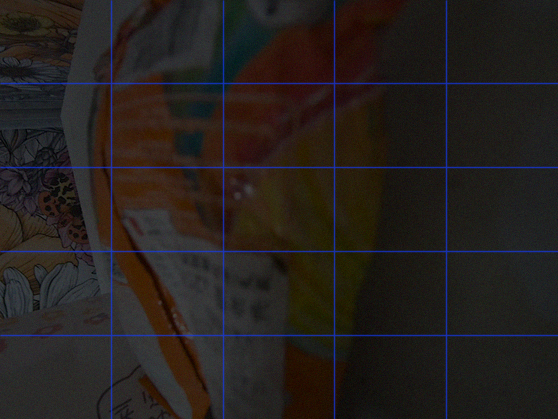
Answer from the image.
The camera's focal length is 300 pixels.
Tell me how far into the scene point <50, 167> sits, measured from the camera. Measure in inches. approx. 24.9 inches
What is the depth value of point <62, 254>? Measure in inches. approx. 25.5 inches
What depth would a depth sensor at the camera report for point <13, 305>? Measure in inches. approx. 23.4 inches
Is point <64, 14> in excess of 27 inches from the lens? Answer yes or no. no
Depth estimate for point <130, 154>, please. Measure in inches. approx. 2.1 inches
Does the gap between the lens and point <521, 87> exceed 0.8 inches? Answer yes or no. yes
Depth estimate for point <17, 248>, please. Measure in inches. approx. 23.5 inches
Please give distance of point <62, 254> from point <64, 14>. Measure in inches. approx. 20.1 inches
